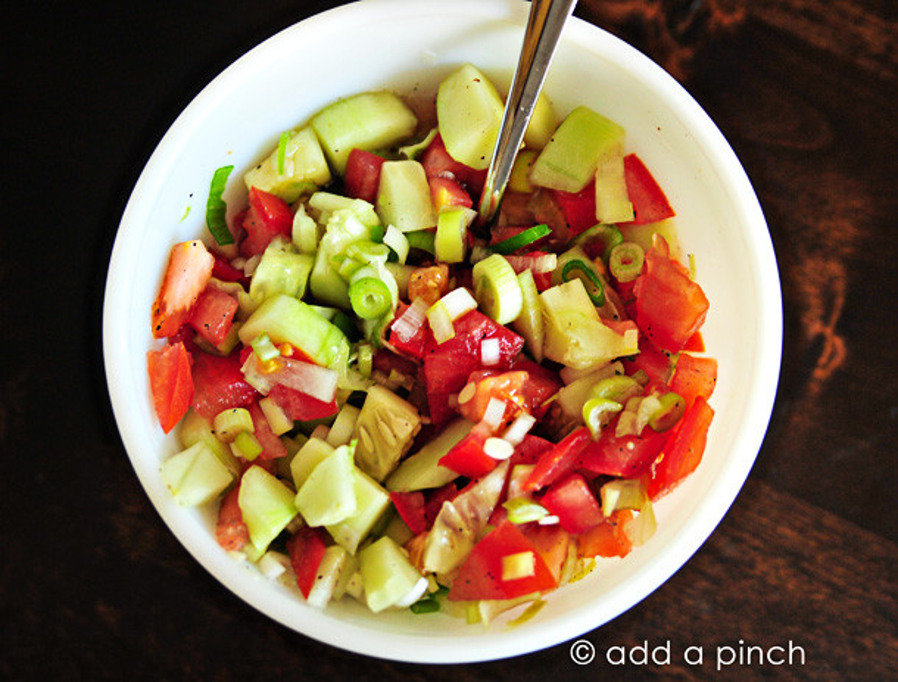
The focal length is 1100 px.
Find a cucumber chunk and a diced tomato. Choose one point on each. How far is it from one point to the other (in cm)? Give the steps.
Cucumber chunk: pixel (468, 115), depth ≈ 30.1 cm
Diced tomato: pixel (492, 564), depth ≈ 28.5 cm
Offset across the image ≈ 11.9 cm
Depth offset = 30.1 - 28.5 = 1.6 cm
Total distance = √(offset across the image² + depth offset²) = √(11.9² + 1.6²) = 12.0 cm
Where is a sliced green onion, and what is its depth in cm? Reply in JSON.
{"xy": [218, 208], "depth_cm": 31.2}
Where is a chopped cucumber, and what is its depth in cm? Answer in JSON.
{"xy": [298, 329], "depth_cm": 29.2}
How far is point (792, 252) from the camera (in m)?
0.33
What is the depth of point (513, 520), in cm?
28.2
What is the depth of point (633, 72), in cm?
29.6
